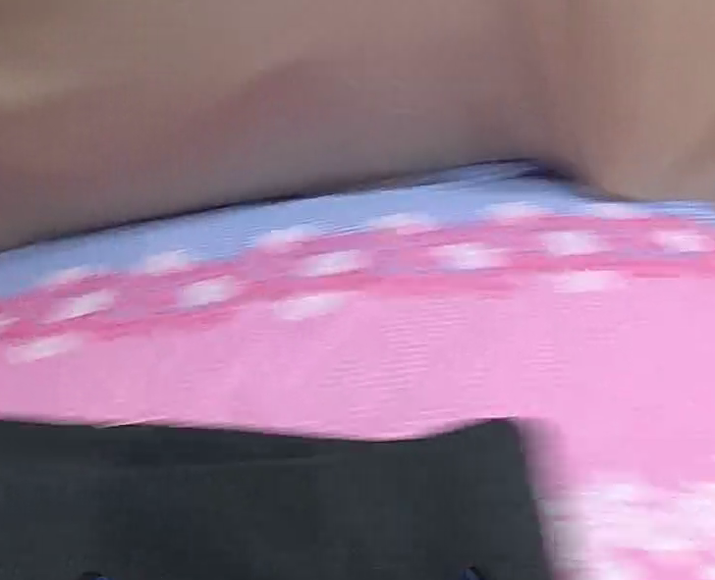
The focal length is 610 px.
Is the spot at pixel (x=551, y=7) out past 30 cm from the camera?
Yep
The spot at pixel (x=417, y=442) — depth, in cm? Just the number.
25.7
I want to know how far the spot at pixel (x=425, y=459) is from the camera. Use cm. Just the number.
24.7
